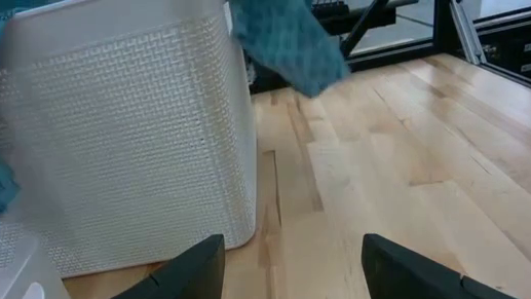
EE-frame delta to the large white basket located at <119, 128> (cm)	left: 12; up: 1; forward: 15
